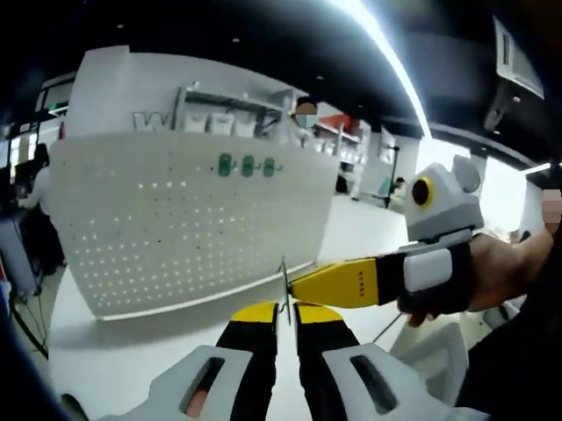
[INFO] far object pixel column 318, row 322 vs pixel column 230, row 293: Pixel column 230, row 293
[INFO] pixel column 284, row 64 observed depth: 2.4m
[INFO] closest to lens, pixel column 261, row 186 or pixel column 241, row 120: Pixel column 261, row 186
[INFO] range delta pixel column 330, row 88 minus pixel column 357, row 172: -1.6m
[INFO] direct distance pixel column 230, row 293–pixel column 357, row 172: 4.9m
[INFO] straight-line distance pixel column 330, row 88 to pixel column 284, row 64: 1.1m
